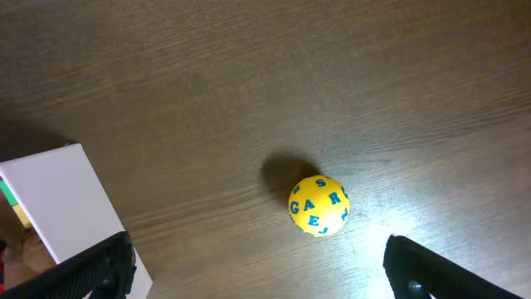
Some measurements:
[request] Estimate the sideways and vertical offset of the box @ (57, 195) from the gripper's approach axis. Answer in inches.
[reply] Go 7.0 in left and 2.4 in down.
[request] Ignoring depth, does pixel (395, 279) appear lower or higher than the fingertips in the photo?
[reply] Pixel (395, 279) is lower in the photo.
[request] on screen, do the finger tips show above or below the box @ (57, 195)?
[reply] The finger tips appear below the box @ (57, 195) in the shot.
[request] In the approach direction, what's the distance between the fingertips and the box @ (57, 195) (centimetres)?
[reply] 11.9 cm or so.
